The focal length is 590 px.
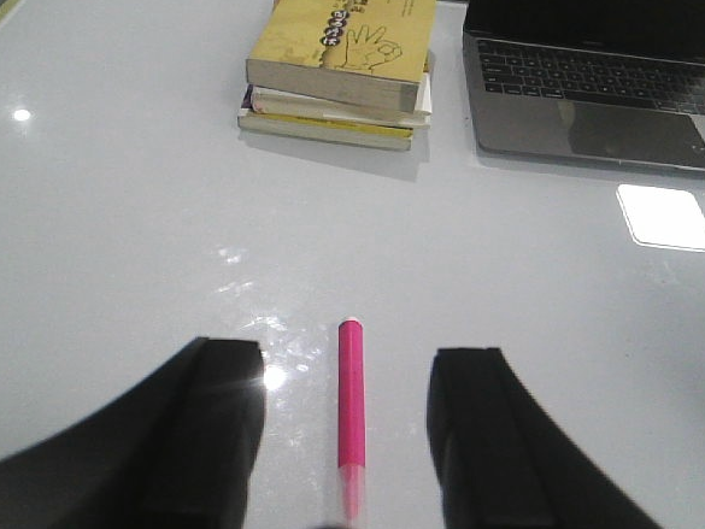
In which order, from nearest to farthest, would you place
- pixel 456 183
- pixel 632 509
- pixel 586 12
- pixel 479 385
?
pixel 632 509 < pixel 479 385 < pixel 456 183 < pixel 586 12

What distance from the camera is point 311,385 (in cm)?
36.6

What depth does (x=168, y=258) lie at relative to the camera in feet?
1.374

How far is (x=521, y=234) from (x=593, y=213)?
0.241 feet

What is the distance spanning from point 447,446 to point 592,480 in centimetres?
2.2

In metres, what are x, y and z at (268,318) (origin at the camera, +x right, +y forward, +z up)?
(-0.056, 0.394, -0.036)

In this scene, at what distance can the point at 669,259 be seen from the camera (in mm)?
466

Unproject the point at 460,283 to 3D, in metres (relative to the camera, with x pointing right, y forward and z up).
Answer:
(0.079, 0.431, -0.014)

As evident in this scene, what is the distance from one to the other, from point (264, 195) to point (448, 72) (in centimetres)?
27.0

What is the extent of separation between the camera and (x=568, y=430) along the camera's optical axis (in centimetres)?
36.3

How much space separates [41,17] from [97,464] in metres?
0.672

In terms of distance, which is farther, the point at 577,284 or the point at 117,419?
the point at 577,284

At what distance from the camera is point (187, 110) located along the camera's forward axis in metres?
0.533

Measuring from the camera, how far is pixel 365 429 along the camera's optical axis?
35.1 cm

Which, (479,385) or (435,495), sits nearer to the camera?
(479,385)

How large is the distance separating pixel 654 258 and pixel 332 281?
257 millimetres

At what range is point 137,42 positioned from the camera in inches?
23.53

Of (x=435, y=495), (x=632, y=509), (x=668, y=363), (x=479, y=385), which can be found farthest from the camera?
(x=668, y=363)

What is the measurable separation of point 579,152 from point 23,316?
0.459m

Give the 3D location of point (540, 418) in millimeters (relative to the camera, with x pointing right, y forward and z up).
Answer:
(28, 90, -23)

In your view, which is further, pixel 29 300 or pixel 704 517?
pixel 29 300

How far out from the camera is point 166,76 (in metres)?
0.563

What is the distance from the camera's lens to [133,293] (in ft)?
1.302
